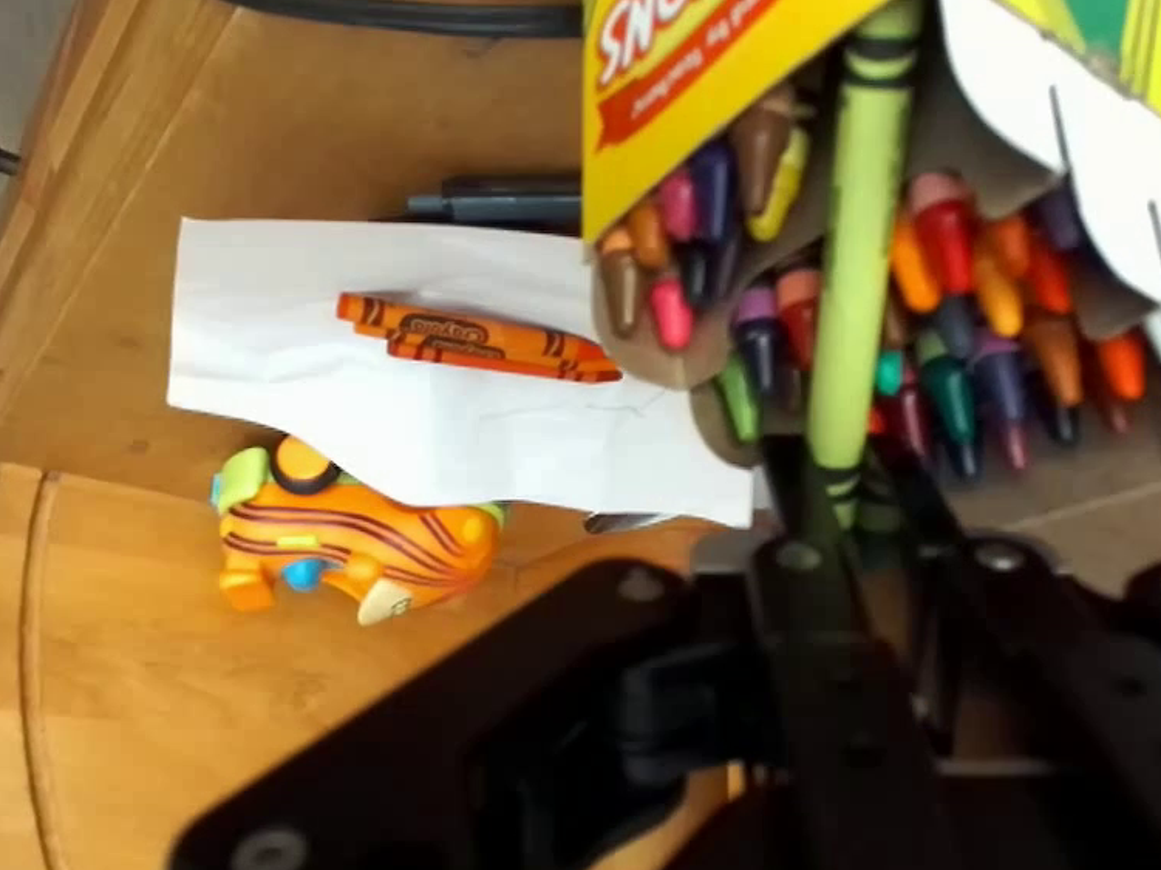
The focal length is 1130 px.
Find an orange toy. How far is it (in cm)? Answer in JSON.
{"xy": [316, 532], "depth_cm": 46.5}
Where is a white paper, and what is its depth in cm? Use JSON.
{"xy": [453, 435], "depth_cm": 43.9}
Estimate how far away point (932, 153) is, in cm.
13.4
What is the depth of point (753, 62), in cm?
13.4
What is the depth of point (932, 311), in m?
0.151
